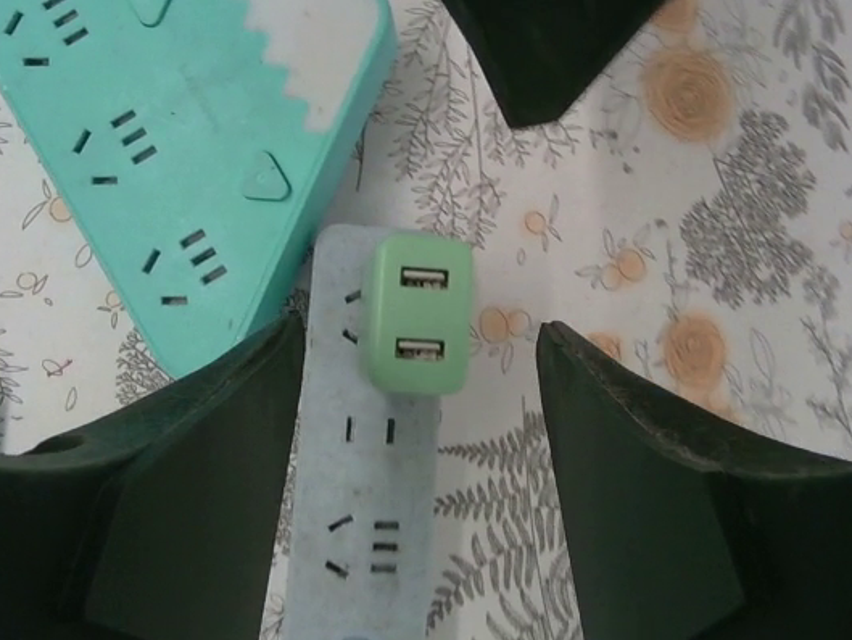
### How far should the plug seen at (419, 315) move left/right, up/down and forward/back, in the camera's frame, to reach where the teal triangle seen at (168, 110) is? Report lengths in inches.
left by 3.0 inches, up by 2.3 inches and forward by 1.2 inches

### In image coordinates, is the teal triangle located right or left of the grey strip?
left

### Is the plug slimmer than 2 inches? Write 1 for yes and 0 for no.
1

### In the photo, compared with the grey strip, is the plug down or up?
up

